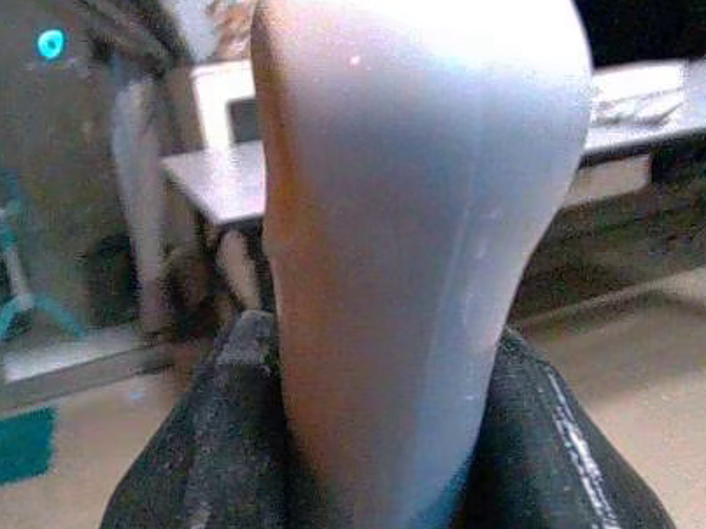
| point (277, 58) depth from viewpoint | 6.2 cm. |
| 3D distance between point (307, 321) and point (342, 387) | 0.7 cm. |
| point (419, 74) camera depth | 5.8 cm. |
